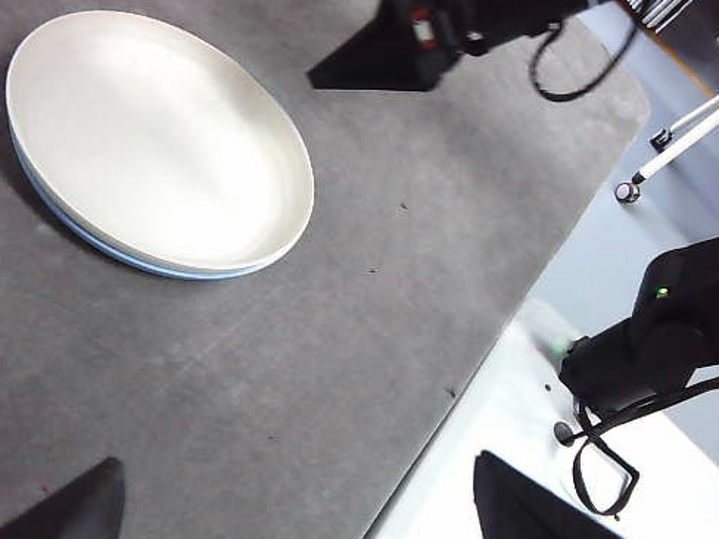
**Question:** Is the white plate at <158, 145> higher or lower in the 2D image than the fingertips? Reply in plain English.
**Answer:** The white plate at <158, 145> is higher in the 2D image.

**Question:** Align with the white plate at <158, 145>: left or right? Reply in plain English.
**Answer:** Left, I think.

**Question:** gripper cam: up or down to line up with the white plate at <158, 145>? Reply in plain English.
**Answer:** The gripper should go up.

